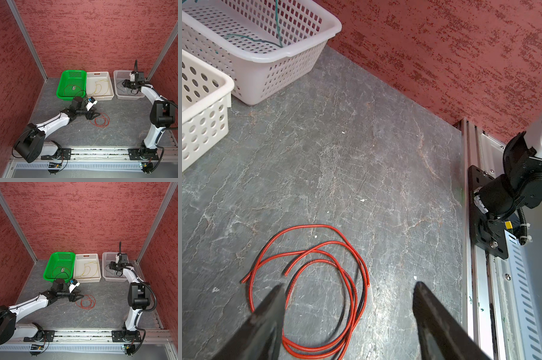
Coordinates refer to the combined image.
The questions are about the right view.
shallower of the grey marbled table @ x=344, y=156 and the spot at pixel x=407, y=75: the grey marbled table @ x=344, y=156
the spot at pixel x=261, y=322 range from camera: 7 centimetres
camera range gap the spot at pixel x=326, y=124 over the spot at pixel x=321, y=314: 17 centimetres
the spot at pixel x=217, y=330 distance to camera: 18 centimetres
distance from the spot at pixel x=407, y=75 to the grey marbled table @ x=344, y=156: 41 centimetres
the spot at pixel x=338, y=251 depth value: 26 centimetres
3D distance between the spot at pixel x=326, y=124 and the spot at pixel x=261, y=322: 35 centimetres
estimated depth of the spot at pixel x=515, y=197: 35 centimetres
